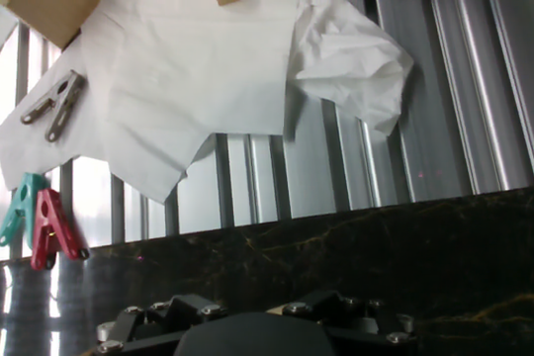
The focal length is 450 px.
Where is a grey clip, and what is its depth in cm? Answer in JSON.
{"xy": [58, 100], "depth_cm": 34.0}
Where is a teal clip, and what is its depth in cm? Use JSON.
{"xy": [33, 183], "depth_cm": 32.9}
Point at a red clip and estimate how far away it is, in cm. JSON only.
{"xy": [52, 228], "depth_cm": 32.3}
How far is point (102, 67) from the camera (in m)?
0.345
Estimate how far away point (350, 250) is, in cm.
29.3
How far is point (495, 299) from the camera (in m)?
0.273
